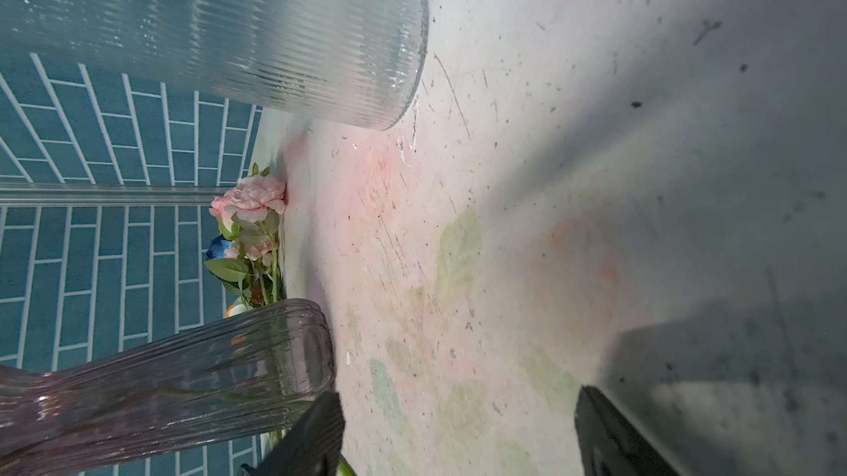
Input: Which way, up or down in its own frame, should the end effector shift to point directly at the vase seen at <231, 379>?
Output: In the end effector's frame, pointing straight at the vase seen at <231, 379> requires the gripper to move down.
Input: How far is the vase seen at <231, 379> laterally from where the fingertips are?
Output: I need to move sideways to line up with the vase seen at <231, 379>, and the move is 0.177 m left.
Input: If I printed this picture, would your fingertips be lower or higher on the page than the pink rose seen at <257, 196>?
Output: In the picture, the fingertips appear lower than the pink rose seen at <257, 196>.
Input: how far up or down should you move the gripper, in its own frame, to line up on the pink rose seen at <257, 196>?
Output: The up/down move of the end effector in its own frame that lines it up with the pink rose seen at <257, 196> is 0.086 m down.
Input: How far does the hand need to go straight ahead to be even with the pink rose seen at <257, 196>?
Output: The approach-axis offset between the TCP and the pink rose seen at <257, 196> is 0.317 m.
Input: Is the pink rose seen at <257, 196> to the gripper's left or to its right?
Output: To line up with the pink rose seen at <257, 196>, the gripper must shift left.
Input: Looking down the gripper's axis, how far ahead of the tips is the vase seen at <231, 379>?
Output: In the pointing direction, the distance still to close between the jaws and the vase seen at <231, 379> is 0.121 m.
